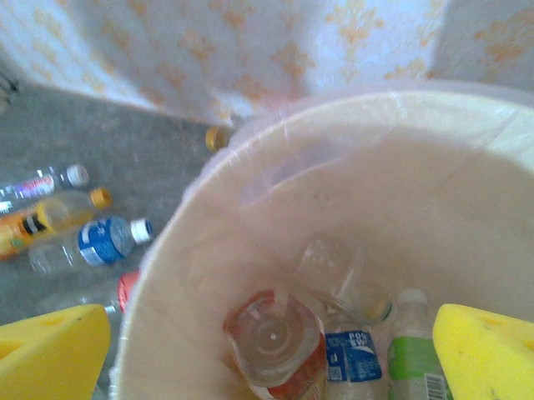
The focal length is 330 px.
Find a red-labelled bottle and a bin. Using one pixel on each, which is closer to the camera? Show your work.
Red-labelled bottle: pixel (279, 346), depth: about 22.1 cm
Bin: pixel (209, 171), depth: about 17.7 cm
Comparison: 17.7 < 22.1
Closer to the camera: bin
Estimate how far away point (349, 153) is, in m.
0.208
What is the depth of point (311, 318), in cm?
24.0
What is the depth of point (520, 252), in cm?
21.8
